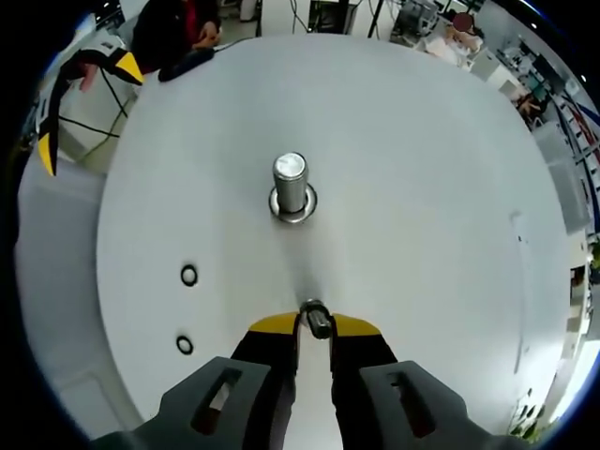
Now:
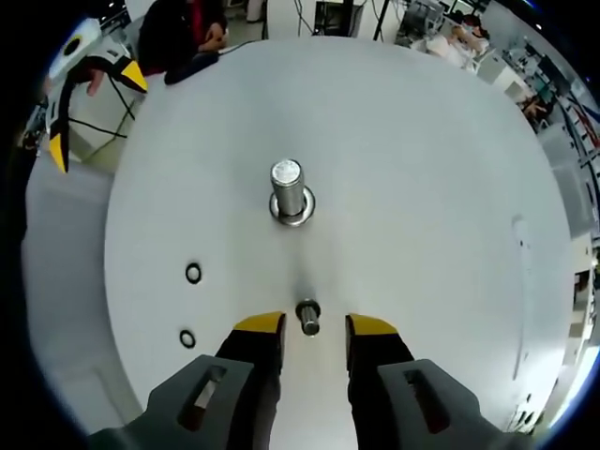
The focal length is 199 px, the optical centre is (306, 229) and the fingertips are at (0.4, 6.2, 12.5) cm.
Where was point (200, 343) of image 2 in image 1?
[197, 349]
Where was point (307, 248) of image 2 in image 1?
[308, 247]
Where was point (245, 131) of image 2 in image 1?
[241, 127]
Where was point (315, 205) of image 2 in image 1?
[317, 202]
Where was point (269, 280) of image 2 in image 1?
[269, 282]
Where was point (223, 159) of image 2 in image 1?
[219, 156]
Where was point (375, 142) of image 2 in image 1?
[376, 137]
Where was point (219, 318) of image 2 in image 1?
[217, 322]
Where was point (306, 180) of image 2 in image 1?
[309, 175]
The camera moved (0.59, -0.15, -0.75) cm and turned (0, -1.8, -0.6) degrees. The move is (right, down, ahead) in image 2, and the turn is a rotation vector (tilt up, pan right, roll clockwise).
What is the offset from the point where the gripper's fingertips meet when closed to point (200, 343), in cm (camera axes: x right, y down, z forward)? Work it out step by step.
Same point in image 1: (197, 349)
Lens distortion: too large to triangulate
Depth ≈ 13.9 cm
Right of the camera ≈ -9.5 cm
Down from the camera ≈ 10.2 cm
Offset = (right, down, depth) − fingertips = (-9.5, 10.2, 13.9) − (0.4, 6.2, 12.5) = (-9.9, 4.0, 1.4) cm
Between the fingers? no
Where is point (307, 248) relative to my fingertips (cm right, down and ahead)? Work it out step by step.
Same point in image 1: (308, 247)
Lens distortion: small
With the camera's turn undone = (308, 247) rotated by (0, 1.8, 0.6) degrees = (314, 247)
Shift in x = 314 − 307 = 7 px, too small to triangulate
Depth ≈ 16.3 cm
Right of the camera = (x − centre x) × depth ÷ focal length = (307 − 306) × 16.3 ÷ 199 = 0.1 cm
Down from the camera = (y − centre y) × depth ÷ focal length = (248 − 229) × 16.3 ÷ 199 = 1.6 cm
Offset = (right, down, depth) − fingertips = (0.1, 1.6, 16.3) − (0.4, 6.2, 12.5) = (-0.3, -4.6, 3.8) cm
Between the fingers? no
